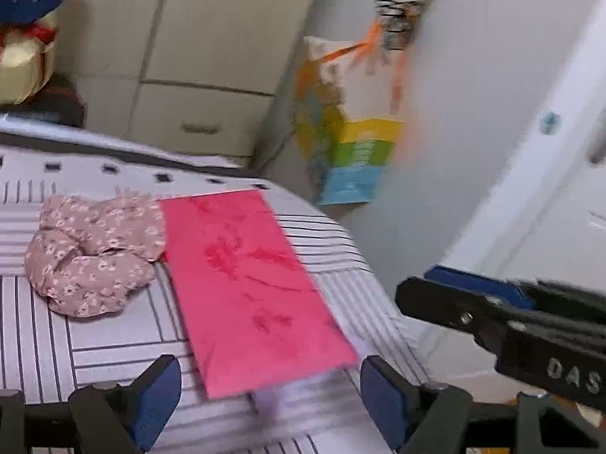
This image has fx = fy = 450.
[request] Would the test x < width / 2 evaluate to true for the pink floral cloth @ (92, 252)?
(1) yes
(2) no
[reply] (1)
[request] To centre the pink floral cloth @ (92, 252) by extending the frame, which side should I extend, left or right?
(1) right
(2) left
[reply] (2)
